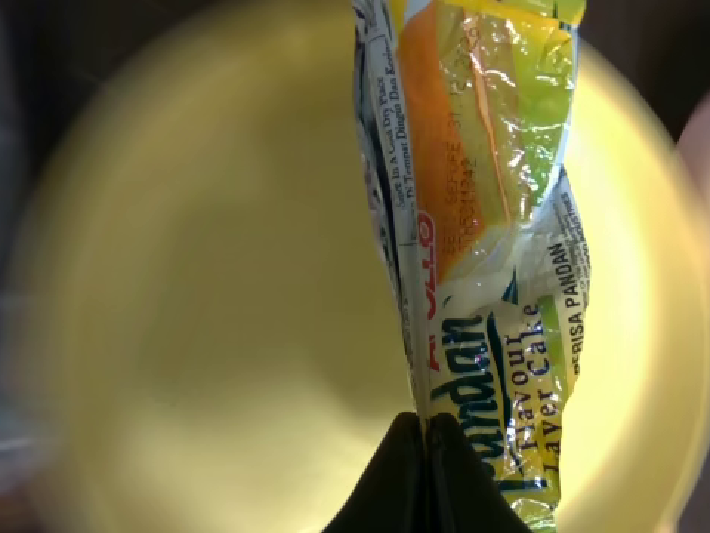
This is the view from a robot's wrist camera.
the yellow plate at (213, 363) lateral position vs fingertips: 5.6 centimeters to the left.
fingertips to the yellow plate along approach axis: 3.7 centimeters.
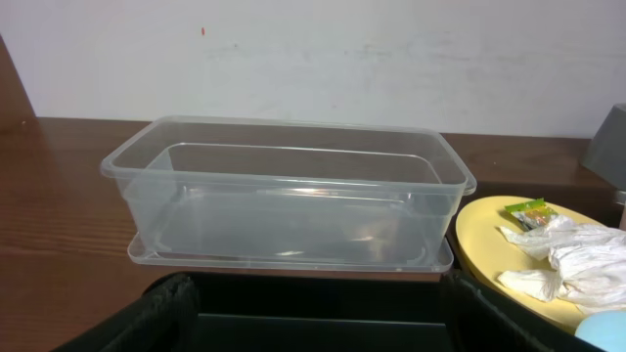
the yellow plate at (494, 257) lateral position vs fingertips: 18.5 centimeters to the right.
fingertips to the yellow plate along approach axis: 18.6 centimeters.
